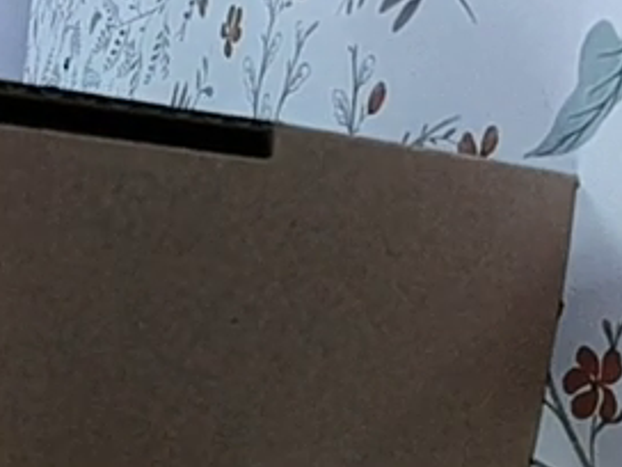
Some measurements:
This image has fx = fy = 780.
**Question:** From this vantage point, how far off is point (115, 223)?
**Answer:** approx. 8.1cm

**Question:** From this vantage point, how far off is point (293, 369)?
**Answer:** approx. 9.7cm

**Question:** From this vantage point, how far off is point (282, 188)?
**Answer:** approx. 9.2cm

